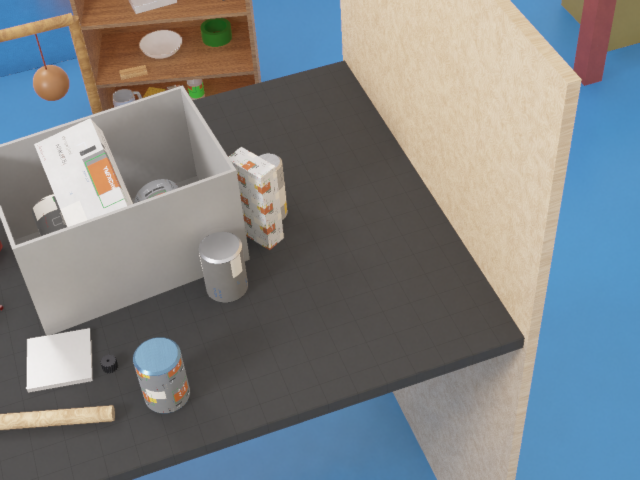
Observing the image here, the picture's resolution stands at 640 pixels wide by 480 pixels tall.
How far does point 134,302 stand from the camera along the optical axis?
5.933ft

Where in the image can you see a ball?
[51,83]

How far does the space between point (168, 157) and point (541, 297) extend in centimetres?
76.4

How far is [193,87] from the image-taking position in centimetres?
357.0

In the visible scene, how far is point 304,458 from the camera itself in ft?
8.57

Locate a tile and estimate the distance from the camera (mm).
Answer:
[59,360], 1719 mm

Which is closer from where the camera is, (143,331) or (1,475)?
(1,475)

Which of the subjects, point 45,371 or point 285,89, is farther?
point 285,89

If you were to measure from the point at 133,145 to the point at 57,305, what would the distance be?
0.35 m

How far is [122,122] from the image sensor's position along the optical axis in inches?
73.31

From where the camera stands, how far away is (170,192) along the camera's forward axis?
5.512 feet

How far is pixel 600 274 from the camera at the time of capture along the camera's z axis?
117.58 inches

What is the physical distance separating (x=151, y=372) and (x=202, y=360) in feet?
0.53

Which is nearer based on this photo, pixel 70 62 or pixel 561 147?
pixel 561 147

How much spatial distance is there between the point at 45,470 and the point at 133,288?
351 mm

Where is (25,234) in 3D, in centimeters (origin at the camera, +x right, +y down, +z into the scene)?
(-55.4, -1.0, 193.3)

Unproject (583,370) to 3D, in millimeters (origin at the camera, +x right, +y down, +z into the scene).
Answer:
(707, 350, 2756)

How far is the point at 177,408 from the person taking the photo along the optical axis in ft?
5.38

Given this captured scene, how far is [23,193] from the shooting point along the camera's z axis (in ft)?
6.13
